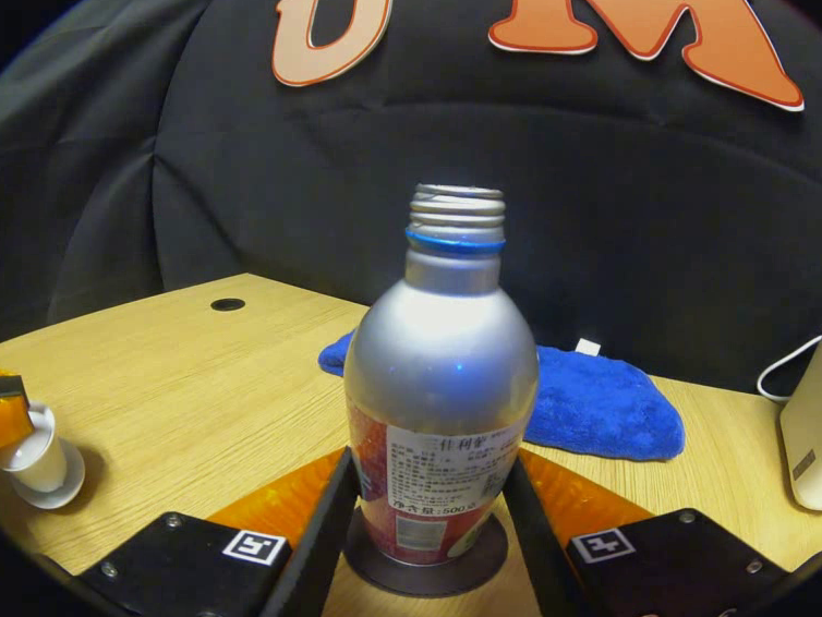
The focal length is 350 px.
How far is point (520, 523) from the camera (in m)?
0.103
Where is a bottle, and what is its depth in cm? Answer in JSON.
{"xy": [439, 355], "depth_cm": 8.7}
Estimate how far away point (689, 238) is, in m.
0.267
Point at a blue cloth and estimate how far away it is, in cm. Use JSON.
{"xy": [604, 415], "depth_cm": 26.8}
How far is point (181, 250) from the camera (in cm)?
59.2
